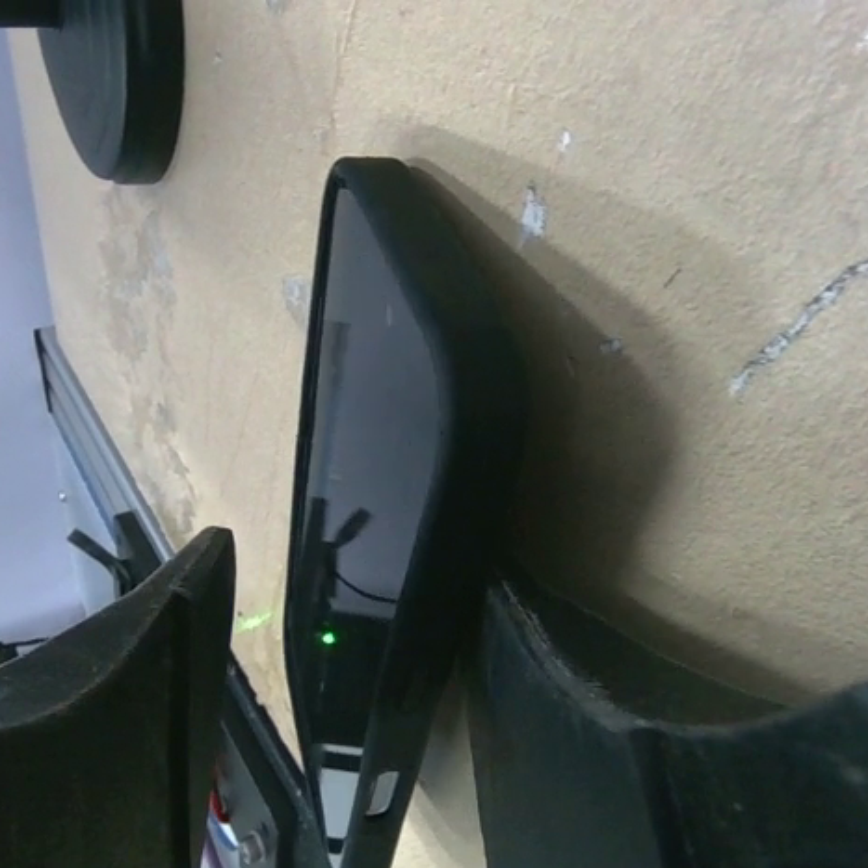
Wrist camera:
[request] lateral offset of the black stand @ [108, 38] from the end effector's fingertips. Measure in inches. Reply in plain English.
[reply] Maybe 2.6 inches to the left.
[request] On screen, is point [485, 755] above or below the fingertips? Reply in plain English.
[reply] Point [485, 755] appears below the fingertips in the photo.
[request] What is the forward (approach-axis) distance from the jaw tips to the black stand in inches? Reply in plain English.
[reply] About 5.7 inches.
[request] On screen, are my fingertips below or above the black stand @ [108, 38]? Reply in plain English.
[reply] The fingertips appear below the black stand @ [108, 38] in the frame.
